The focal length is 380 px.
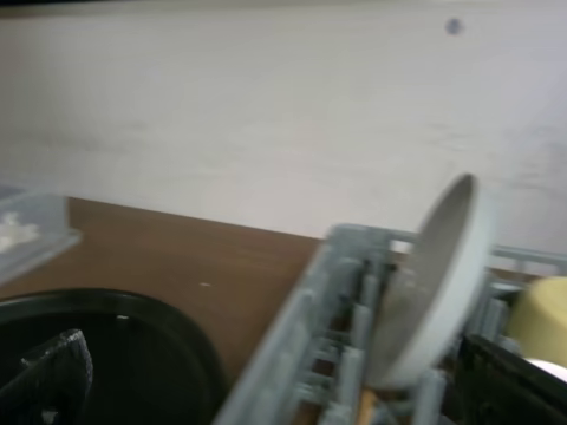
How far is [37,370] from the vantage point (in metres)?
0.07

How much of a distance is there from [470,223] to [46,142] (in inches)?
32.93

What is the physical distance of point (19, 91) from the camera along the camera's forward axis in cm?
76.6

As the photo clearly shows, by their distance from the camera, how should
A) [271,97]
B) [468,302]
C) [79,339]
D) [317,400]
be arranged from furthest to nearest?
[271,97] → [317,400] → [468,302] → [79,339]

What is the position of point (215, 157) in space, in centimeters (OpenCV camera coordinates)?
(-12.2, -9.8, 68.0)

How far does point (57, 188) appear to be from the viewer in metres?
0.81

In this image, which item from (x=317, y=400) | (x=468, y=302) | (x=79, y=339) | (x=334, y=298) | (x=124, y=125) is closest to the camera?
(x=79, y=339)

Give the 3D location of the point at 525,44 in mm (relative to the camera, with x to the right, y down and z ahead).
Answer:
(313, -218, 502)

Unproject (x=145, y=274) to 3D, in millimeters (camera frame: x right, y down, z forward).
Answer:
(-197, 89, 541)

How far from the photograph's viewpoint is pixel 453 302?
235 millimetres

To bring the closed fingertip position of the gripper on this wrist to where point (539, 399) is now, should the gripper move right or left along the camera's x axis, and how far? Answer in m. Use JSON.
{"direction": "right", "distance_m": 0.048}

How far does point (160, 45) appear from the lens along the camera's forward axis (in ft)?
2.12

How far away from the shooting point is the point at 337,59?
1.877 ft

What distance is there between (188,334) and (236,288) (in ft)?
0.39

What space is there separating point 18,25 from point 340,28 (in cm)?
62.8

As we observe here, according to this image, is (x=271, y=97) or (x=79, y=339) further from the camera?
(x=271, y=97)

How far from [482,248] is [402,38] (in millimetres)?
403

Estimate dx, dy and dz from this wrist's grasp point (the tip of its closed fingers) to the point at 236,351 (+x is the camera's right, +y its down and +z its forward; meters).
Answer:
(-0.046, 0.112, 0.307)

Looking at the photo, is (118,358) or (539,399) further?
(118,358)

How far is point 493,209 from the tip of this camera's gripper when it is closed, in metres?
0.22

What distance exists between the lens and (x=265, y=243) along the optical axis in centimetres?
65.1

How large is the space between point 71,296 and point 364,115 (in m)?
0.47

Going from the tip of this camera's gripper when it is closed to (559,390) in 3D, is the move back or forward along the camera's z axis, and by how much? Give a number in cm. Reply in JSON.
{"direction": "back", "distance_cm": 2.8}

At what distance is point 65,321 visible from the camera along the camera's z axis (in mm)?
431

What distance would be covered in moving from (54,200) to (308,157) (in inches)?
16.66

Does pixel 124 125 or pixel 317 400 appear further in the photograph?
pixel 124 125

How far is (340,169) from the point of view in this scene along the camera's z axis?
0.62 m
